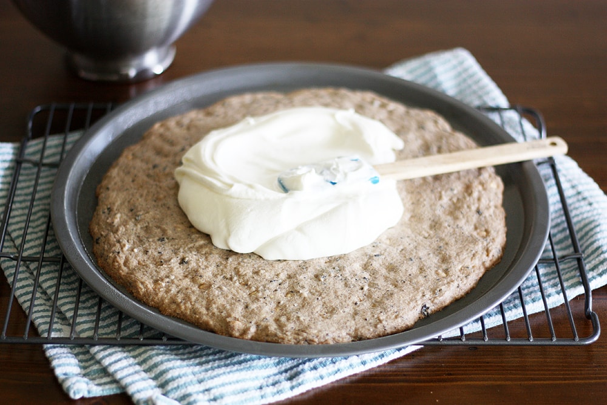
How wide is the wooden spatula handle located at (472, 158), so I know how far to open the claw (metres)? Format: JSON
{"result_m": 0.014}
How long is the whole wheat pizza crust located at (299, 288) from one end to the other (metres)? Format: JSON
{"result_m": 0.289}
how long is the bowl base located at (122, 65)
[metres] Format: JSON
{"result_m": 0.092}
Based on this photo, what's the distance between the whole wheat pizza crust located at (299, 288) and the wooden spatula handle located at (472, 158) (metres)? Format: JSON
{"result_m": 0.178}
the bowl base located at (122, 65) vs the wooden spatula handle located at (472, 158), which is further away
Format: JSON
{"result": "bowl base"}
